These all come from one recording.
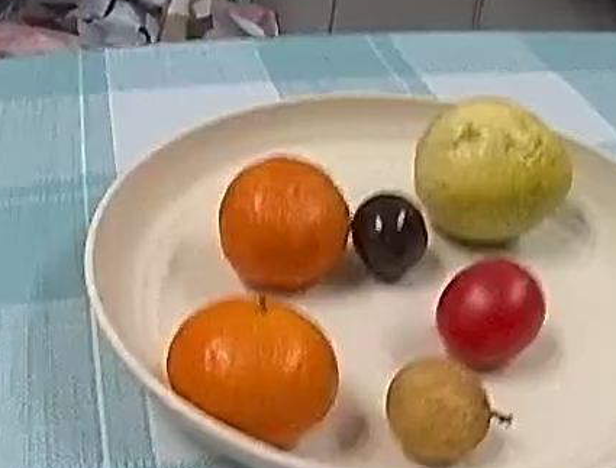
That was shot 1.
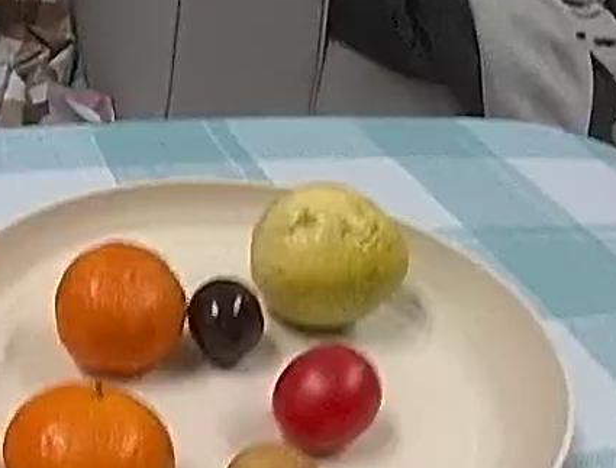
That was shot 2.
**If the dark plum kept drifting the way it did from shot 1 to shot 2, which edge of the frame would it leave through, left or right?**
left

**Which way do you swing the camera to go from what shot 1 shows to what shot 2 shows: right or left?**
right

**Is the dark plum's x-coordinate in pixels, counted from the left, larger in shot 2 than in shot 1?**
no

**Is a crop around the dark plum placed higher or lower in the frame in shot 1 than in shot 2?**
higher

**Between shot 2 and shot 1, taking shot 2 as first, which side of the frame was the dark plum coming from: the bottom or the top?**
the bottom

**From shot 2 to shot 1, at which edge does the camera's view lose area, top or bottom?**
top

